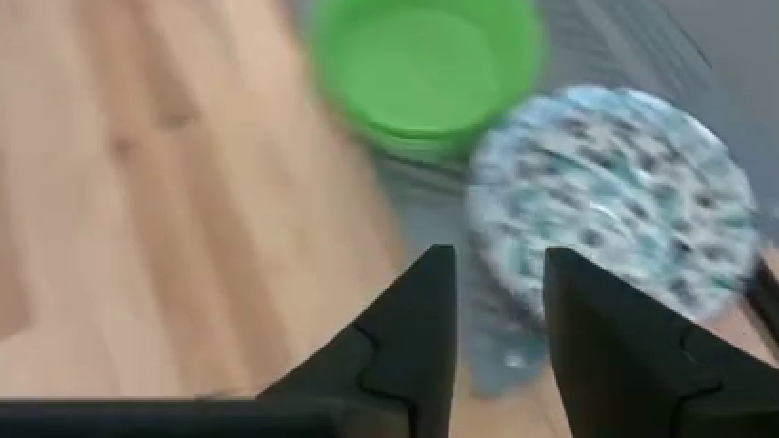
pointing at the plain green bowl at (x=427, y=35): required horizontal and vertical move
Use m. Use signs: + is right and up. [-0.019, 0.001]
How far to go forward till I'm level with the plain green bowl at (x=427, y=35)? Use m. 0.264
